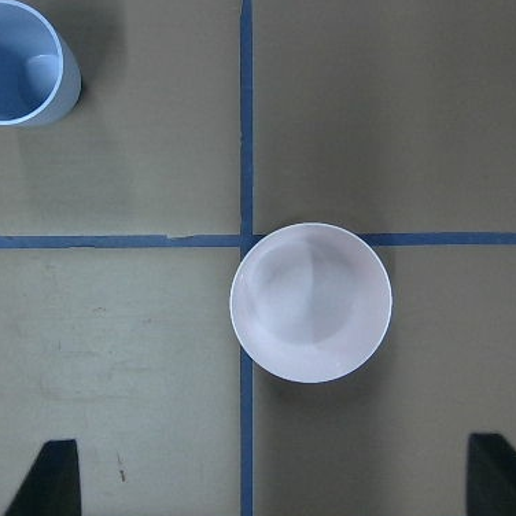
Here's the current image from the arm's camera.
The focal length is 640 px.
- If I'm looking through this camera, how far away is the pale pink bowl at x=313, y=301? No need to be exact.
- It's 51 centimeters away.
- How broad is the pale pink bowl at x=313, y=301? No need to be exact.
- Looks like 12 centimeters.
